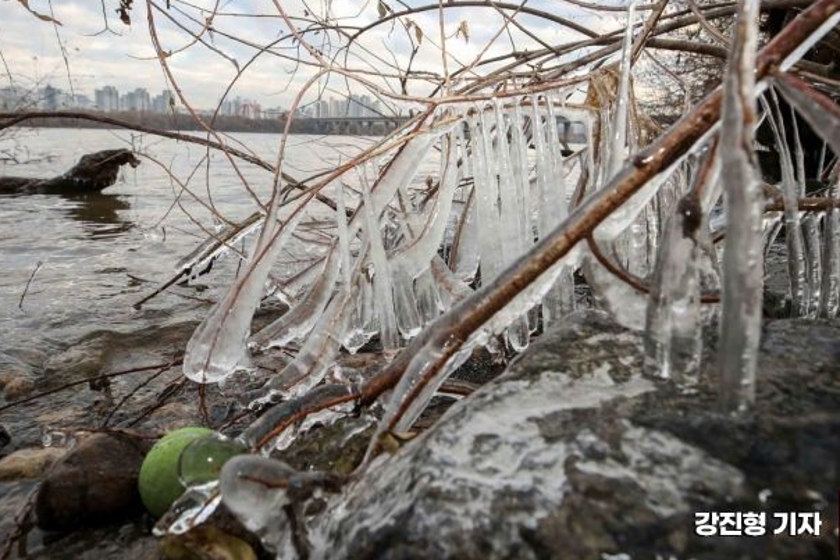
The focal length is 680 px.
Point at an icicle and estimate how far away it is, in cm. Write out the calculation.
Pixel: (512, 211)
Edge pixels: (498, 106), (520, 350)
Size in the image = sqrt((520 - 498)^2 + (350 - 106)^2) = 245 px
Physical size: about 21.2 cm
Distance from the camera = focal length * physical size / size in the image = 680 * 21.2 / 245 = 58.8 cm
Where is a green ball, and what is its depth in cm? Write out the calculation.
Pixel: (166, 470)
Edge pixels: (148, 509), (188, 427)
Size in the image = sqrt((188 - 148)^2 + (509 - 427)^2) = 91 px
Physical size: about 6.5 cm
Distance from the camera = focal length * physical size / size in the image = 680 * 6.5 / 91 = 48.6 cm
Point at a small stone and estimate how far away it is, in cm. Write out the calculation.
Pixel: (92, 484)
Edge pixels: (38, 524), (145, 443)
Size in the image = sqrt((145 - 38)^2 + (524 - 443)^2) = 134 px
Physical size: about 9.7 cm
Distance from the camera = focal length * physical size / size in the image = 680 * 9.7 / 134 = 49.2 cm
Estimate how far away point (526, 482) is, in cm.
34.0
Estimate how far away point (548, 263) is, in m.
0.358
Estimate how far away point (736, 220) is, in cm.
30.7
